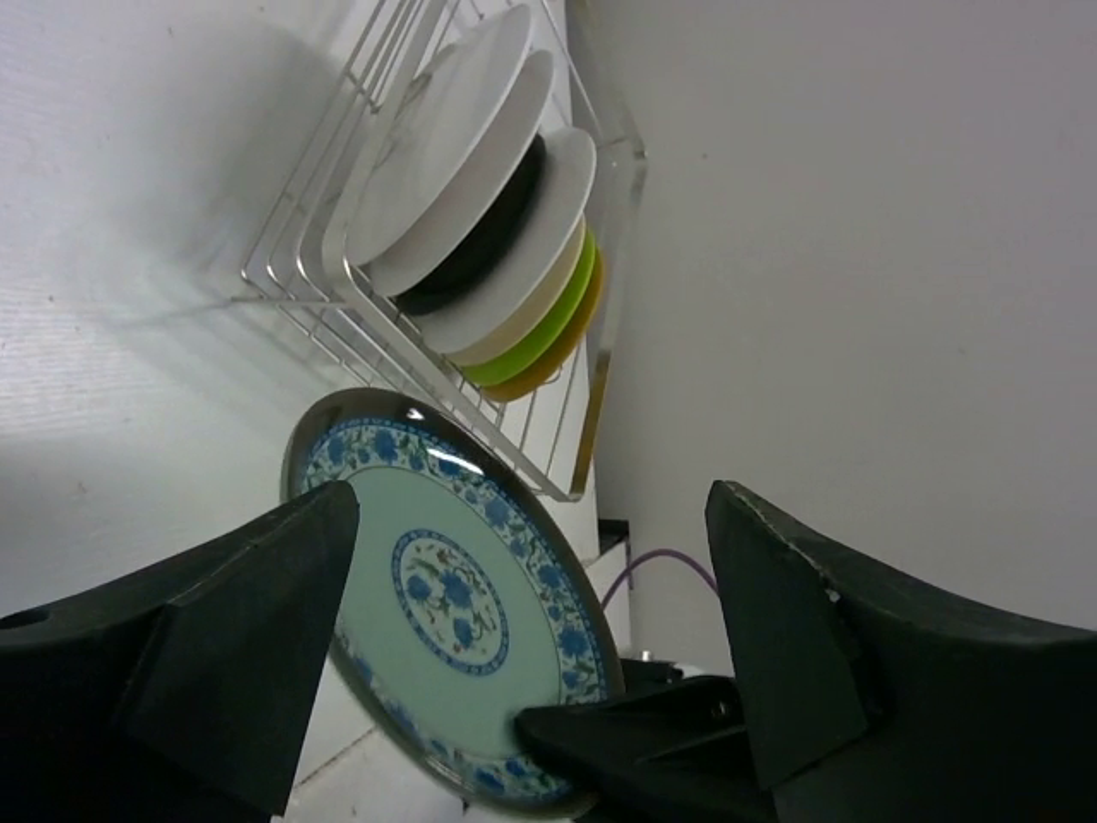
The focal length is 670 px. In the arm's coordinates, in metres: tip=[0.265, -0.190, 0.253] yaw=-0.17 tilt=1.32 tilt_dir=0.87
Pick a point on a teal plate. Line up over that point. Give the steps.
Teal plate: at (470, 624)
Where the gripper would land: left of the picture
Gap right in the picture ≈ 0.052 m
Gap up in the picture ≈ -0.042 m
Picture right, in the arm's axes = (cos(yaw), sin(yaw)) = (cos(-0.17), sin(-0.17)) = (0.986, -0.169)
Picture up, in the arm's axes = (-sin(yaw), cos(yaw)) = (0.169, 0.986)
Move = gap right × picture right + gap up × picture up = 0.052 × (0.986, -0.169) + (-0.042) × (0.169, 0.986) = (0.044, -0.050) m
Target = tip + move = (0.265, -0.190) + (0.044, -0.050) = (0.309, -0.240) m
Distance to move = √(0.044² + (-0.050)²) = 0.067 m
Lined up to begin with (within 0.02 m)? 0.067 ≥ 0.02, so no
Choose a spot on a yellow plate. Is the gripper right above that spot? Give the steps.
Yellow plate: at (566, 343)
Where the gripper would land: left of the picture
Gap right in the picture ≈ 0.268 m
Gap up in the picture ≈ 0.099 m
Picture right, in the arm's axes = (cos(yaw), sin(yaw)) = (cos(-0.17), sin(-0.17)) = (0.986, -0.169)
Picture up, in the arm's axes = (-sin(yaw), cos(yaw)) = (0.169, 0.986)
Move = gap right × picture right + gap up × picture up = 0.268 × (0.986, -0.169) + 0.099 × (0.169, 0.986) = (0.281, 0.052) m
Target = tip + move = (0.265, -0.190) + (0.281, 0.052) = (0.546, -0.138) m
Distance to move = √(0.281² + 0.052²) = 0.286 m
Lined up (within 0.02 m)? 0.286 ≥ 0.02, so no
